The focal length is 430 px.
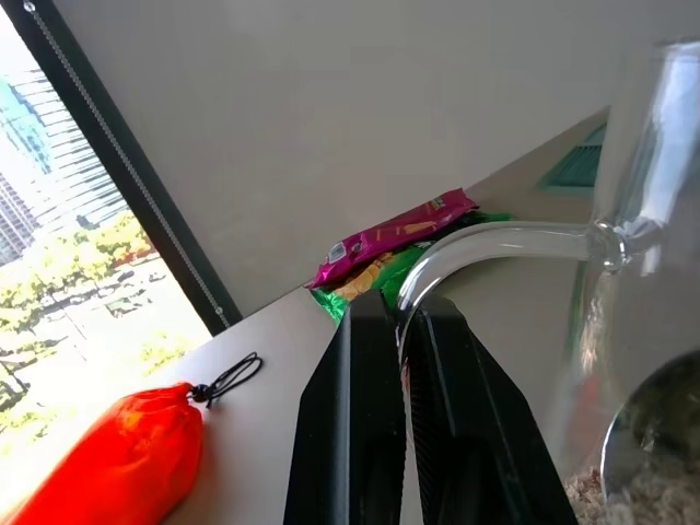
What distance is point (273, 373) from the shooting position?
1.336ft

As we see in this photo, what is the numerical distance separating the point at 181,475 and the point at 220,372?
0.16m

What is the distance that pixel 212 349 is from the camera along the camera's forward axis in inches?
20.18

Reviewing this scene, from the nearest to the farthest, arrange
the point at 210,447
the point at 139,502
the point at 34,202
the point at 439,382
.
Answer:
the point at 439,382 < the point at 139,502 < the point at 210,447 < the point at 34,202

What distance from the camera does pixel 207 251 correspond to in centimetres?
68.3

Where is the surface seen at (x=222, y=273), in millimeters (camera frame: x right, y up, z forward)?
(-209, -14, 698)

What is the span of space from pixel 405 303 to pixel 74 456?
0.32 m

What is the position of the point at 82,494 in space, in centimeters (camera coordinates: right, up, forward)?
(-17.6, -14.9, 27.8)

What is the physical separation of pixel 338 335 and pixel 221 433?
32.3 centimetres

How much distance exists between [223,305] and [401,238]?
1.220ft

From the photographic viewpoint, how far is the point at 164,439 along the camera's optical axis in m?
0.31

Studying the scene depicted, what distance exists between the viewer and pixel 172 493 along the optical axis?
0.29 m

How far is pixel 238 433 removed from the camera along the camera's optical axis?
0.35 meters

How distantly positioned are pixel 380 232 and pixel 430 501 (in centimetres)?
43.6

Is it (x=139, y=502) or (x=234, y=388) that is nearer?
(x=139, y=502)

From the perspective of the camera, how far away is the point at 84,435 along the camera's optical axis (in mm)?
312

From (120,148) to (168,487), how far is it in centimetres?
49.3

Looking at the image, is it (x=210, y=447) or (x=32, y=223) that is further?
(x=32, y=223)

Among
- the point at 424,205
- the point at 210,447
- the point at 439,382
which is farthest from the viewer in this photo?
the point at 424,205

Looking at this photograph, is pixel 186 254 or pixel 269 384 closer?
pixel 269 384

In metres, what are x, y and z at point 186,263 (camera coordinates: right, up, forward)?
(-0.261, 0.004, 0.680)

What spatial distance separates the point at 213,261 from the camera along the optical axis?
2.266 ft

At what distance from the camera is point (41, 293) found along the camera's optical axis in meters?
1.02
